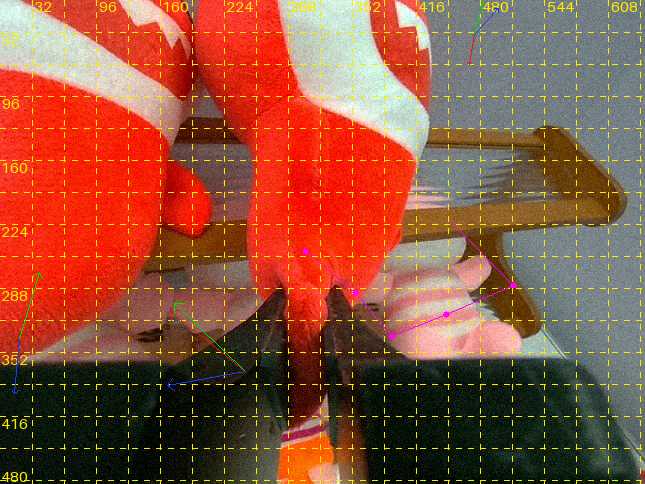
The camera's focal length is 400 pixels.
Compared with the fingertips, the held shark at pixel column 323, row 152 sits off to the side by 0.5 cm to the right.
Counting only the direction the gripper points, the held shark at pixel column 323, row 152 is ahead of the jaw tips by 3.4 cm.
